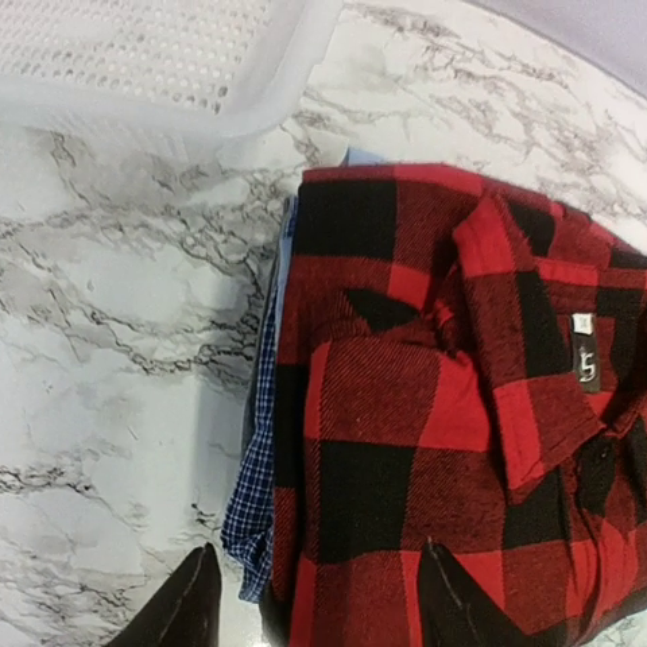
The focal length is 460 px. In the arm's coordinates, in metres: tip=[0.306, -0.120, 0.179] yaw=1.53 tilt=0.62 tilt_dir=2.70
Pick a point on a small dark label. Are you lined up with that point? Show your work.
Small dark label: pixel (585, 356)
Spot straight below the gripper: (282, 518)
Gap right in the picture ≈ 0.140 m
Gap up in the picture ≈ 0.051 m
Picture right, in the arm's axes = (cos(yaw), sin(yaw)) = (cos(1.53), sin(1.53)) = (0.041, 0.999)
Picture up, in the arm's axes = (-sin(yaw), cos(yaw)) = (-0.999, 0.041)
Move = gap right · picture right + gap up · picture up = 0.140 · (0.041, 0.999) + 0.051 · (-0.999, 0.041) = (-0.045, 0.142) m
Target = tip + move = (0.306, -0.120) + (-0.045, 0.142) = (0.261, 0.022) m
Length of the move = √((-0.045)² + 0.142²) = 0.149 m
Lined up (within 0.02 m)? 0.149 ≥ 0.02, so no
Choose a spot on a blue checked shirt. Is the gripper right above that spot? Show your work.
Blue checked shirt: pixel (247, 526)
Spot straight below the gripper: (282, 518)
Gap right in the picture ≈ -0.004 m
Gap up in the picture ≈ -0.024 m
Picture right, in the arm's axes = (cos(yaw), sin(yaw)) = (cos(1.53), sin(1.53)) = (0.041, 0.999)
Picture up, in the arm's axes = (-sin(yaw), cos(yaw)) = (-0.999, 0.041)
Move = gap right · picture right + gap up · picture up = -0.004 · (0.041, 0.999) + (-0.024) · (-0.999, 0.041) = (0.024, -0.005) m
Target = tip + move = (0.306, -0.120) + (0.024, -0.005) = (0.330, -0.125) m
Length of the move = √(0.024² + (-0.005)²) = 0.025 m
Lined up (within 0.02 m)? 0.025 ≥ 0.02, so no
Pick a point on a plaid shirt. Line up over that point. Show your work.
Plaid shirt: pixel (504, 502)
Spot straight below the gripper: (282, 518)
Gap right in the picture ≈ 0.078 m
Gap up in the picture ≈ -0.003 m
Picture right, in the arm's axes = (cos(yaw), sin(yaw)) = (cos(1.53), sin(1.53)) = (0.041, 0.999)
Picture up, in the arm's axes = (-sin(yaw), cos(yaw)) = (-0.999, 0.041)
Move = gap right · picture right + gap up · picture up = 0.078 · (0.041, 0.999) + (-0.003) · (-0.999, 0.041) = (0.006, 0.078) m
Target = tip + move = (0.306, -0.120) + (0.006, 0.078) = (0.312, -0.042) m
Length of the move = √(0.006² + 0.078²) = 0.078 m
Lined up to begin with (within 0.02 m)? 0.078 ≥ 0.02, so no
